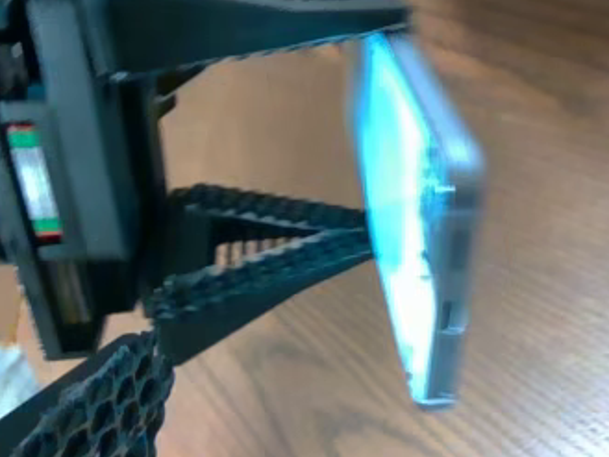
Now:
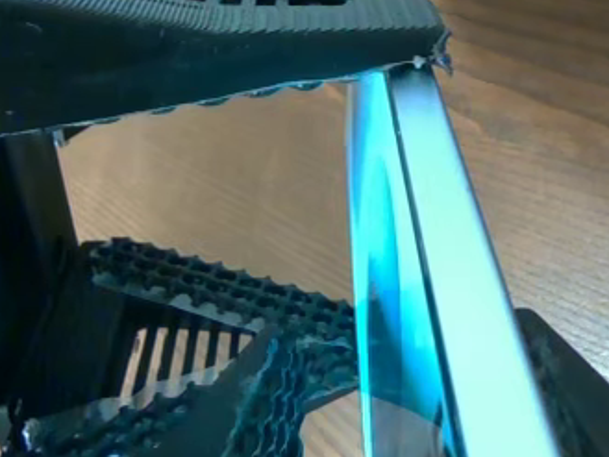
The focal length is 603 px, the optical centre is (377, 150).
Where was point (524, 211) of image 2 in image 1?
[602, 183]
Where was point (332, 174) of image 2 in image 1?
hidden
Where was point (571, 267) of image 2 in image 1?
out of view
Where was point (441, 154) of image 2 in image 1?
moved
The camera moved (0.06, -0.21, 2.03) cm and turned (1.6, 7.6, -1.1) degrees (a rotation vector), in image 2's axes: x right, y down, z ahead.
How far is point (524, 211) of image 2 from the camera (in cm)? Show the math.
In image 1: (602, 183)
Lens distortion: small
With the camera's turn undone = (602, 183) rotated by (-1.6, -7.6, 1.1) degrees = (514, 202)
Disparity in x = 514 − 524 = -10 px
Pixels from centre = 514 − 377 = 137 px
Depth = (focal length × move right − pixels from centre × move ahead) ÷ disparity = (603 × 0.06 − 137 × 2.03) ÷ (-10) = (36.18 − 278.11) ÷ (-10) = -241.93 ÷ (-10) = 24.2 cm
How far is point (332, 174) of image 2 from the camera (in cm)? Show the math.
In image 1: hidden, so can't triangulate
Estimated depth ≈ 32.1 cm
